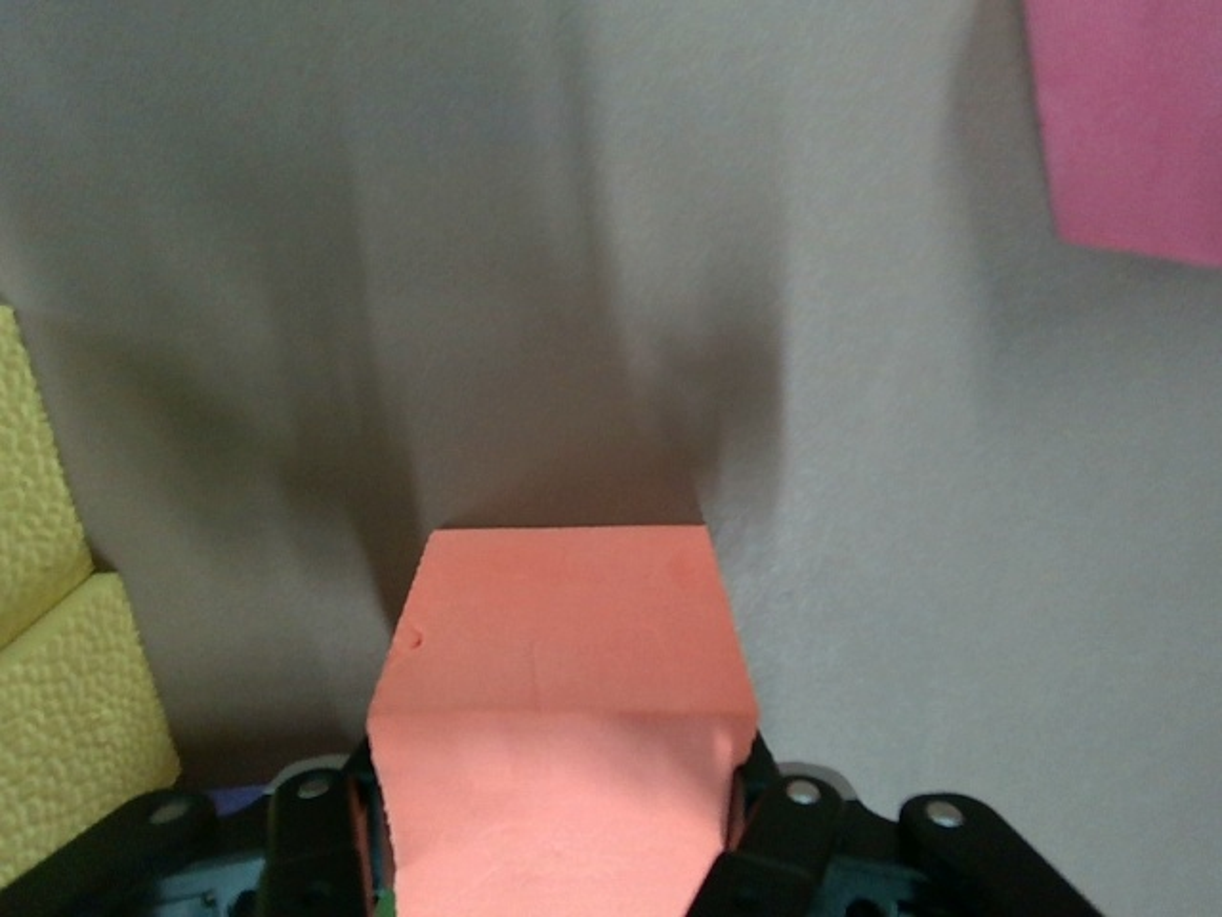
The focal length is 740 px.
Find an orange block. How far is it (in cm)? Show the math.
Location: (566, 669)
Edge pixels: (367, 721), (757, 721)
Size in pixels = 757 − 367 = 390 px
Actual size ≈ 5.9 cm
Distance = focal length × actual size ÷ size in pixels = 740 × 5.9 ÷ 390 = 11.2 cm
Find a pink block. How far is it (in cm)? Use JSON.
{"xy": [1138, 125], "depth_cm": 12.5}
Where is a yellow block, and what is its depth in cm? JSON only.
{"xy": [60, 709], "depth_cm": 15.1}
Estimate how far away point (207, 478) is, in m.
0.160
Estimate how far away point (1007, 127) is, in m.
0.137
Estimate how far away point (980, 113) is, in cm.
13.6
